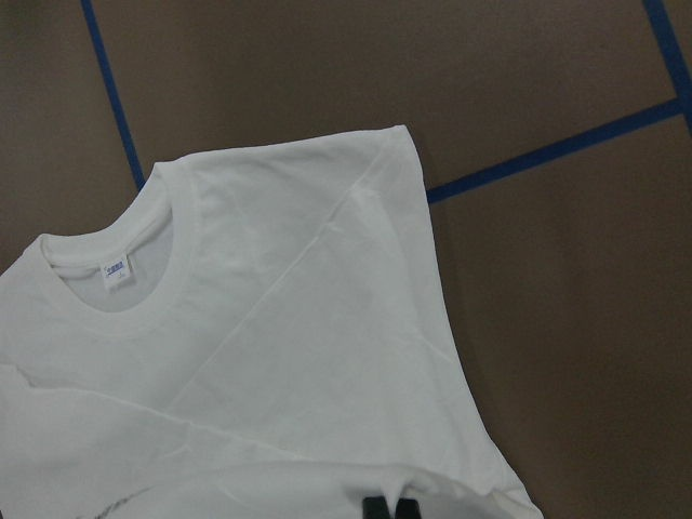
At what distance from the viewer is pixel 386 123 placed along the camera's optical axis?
14.21 inches

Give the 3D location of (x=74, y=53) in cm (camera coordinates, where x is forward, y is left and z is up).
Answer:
(44.2, 24.2, 18.1)

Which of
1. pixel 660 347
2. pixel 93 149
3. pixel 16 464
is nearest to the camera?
pixel 660 347

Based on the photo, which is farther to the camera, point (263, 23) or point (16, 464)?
point (16, 464)

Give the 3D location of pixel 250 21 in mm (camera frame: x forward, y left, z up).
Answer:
(390, 76, 185)

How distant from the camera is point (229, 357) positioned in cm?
40.2

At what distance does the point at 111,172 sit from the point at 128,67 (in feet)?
0.296

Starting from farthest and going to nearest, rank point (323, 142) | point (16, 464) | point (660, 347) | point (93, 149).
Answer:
1. point (16, 464)
2. point (93, 149)
3. point (323, 142)
4. point (660, 347)

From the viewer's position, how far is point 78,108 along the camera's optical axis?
44.3 cm

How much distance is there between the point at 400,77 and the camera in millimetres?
356

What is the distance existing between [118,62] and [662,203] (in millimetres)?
431

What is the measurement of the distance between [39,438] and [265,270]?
11.18 inches

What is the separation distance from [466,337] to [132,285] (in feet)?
0.924

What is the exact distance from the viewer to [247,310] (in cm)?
39.5

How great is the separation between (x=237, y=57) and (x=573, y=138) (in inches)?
10.11

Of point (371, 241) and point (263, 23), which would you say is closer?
point (371, 241)

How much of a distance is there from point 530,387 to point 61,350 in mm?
402

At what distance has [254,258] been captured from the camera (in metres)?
0.393

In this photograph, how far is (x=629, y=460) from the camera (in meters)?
0.319

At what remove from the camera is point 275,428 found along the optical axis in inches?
15.39

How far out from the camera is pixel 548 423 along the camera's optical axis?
0.334 meters

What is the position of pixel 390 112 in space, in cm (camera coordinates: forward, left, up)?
(36.0, -3.1, 10.4)

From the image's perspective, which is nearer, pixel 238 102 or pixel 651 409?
pixel 651 409
